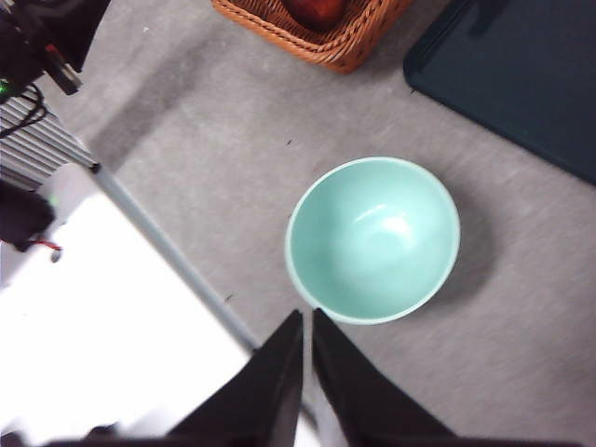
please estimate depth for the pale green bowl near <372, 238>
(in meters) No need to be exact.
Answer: 0.34 m.
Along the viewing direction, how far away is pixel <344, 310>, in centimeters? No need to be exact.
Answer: 30 cm.
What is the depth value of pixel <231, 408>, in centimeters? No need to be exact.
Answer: 7 cm.
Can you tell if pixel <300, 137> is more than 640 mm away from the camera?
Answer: No.
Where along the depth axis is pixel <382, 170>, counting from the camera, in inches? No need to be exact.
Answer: 13 in.
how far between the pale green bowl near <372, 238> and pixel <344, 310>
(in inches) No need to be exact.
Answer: 3 in.
